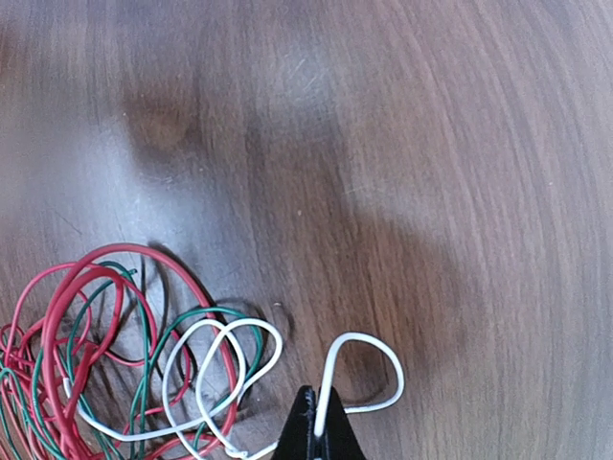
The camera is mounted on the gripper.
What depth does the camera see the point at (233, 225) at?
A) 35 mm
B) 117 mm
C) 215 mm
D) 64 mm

B) 117 mm

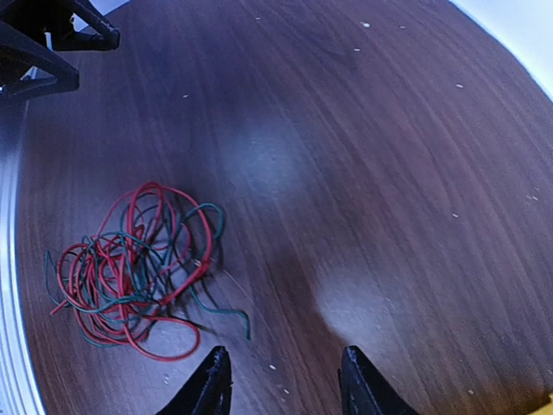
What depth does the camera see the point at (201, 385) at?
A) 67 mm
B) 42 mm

A) 67 mm

